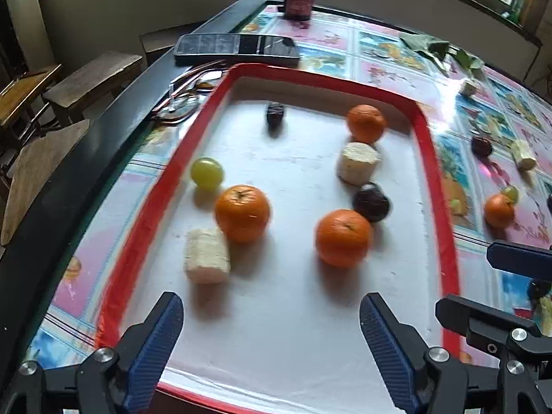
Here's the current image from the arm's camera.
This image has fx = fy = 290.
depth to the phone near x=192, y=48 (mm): 320
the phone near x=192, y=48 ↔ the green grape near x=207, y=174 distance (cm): 23.2
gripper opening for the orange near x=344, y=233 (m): 0.034
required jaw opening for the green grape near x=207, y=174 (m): 0.024
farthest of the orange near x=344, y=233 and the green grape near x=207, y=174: green grape
